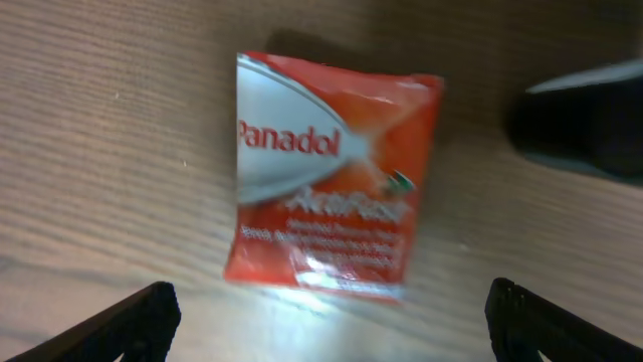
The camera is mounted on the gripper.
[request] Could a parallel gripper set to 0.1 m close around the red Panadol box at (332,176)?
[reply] Yes
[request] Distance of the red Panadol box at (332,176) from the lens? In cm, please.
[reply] 11.2 cm
